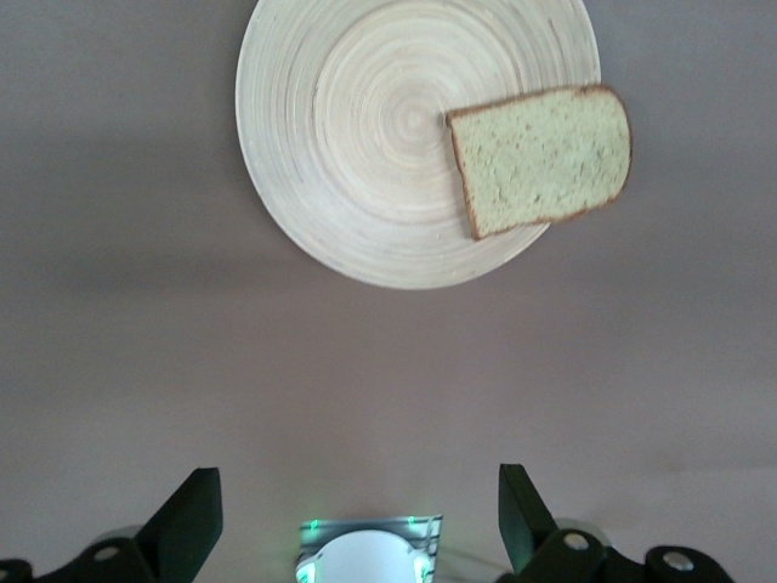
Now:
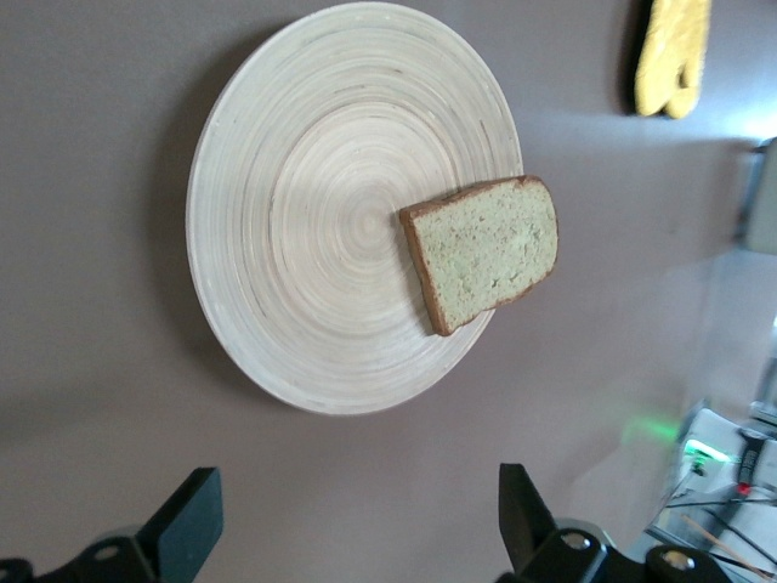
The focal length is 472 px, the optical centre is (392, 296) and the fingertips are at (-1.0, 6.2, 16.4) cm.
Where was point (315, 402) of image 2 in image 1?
[335, 261]
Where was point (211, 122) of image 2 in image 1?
[252, 18]
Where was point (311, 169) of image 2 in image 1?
[355, 63]
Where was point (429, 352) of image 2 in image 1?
[462, 253]
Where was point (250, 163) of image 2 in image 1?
[293, 54]
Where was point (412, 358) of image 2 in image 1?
[443, 254]
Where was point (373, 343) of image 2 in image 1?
[406, 230]
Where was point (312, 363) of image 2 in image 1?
[339, 230]
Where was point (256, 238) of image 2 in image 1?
[300, 117]
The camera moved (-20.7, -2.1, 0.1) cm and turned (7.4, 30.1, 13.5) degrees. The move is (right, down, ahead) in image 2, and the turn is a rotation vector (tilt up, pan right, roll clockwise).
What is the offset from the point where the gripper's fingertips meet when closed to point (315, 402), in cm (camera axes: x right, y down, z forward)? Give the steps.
Same point in image 1: (335, 261)
Lens distortion: small
Corrected for the turn = (335, 261) rotated by (-7.4, -30.1, -13.5) degrees = (38, 375)
Shift in x = 38 - 315 = -277 px
Pixels from centre = 38 - 392 = -354 px
Depth = (focal length * move right - pixels from centre * move ahead) / shift = (472 * (-20.7) - (-354) * 0.1) / (-277) = (-9770.4 - (-35.4)) / (-277) = -9735 / (-277) = 35.1 cm
Right of the camera = (x - centre x) * depth / focal length = (315 - 392) * 35.1 / 472 = -5.7 cm
Down from the camera = (y - centre y) * depth / focal length = (402 - 296) * 35.1 / 472 = 7.9 cm
Offset = (right, down, depth) - fingertips = (-5.7, 7.9, 35.1) - (-1.0, 6.2, 16.4) = (-4.7, 1.7, 18.7) cm
Would the fingertips close on that exact spot? no
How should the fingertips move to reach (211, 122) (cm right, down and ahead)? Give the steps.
Same point in image 1: (252, 18)
Lens distortion: small
Corrected for the turn = (252, 18) rotated by (-7.4, -30.1, -13.5) degrees = (-167, 86)
Shift in x = -167 - 211 = -378 px
Pixels from centre = -167 - 392 = -559 px
Depth = (focal length * move right - pixels from centre * move ahead) / shift = (472 * (-20.7) - (-559) * 0.1) / (-378) = (-9770.4 - (-55.9)) / (-378) = -9714.5 / (-378) = 25.7 cm
Right of the camera = (x - centre x) * depth / focal length = (211 - 392) * 25.7 / 472 = -9.9 cm
Down from the camera = (y - centre y) * depth / focal length = (122 - 296) * 25.7 / 472 = -9.5 cm
Offset = (right, down, depth) - fingertips = (-9.9, -9.5, 25.7) - (-1.0, 6.2, 16.4) = (-8.9, -15.7, 9.3) cm
Would the fingertips close on that exact spot? no
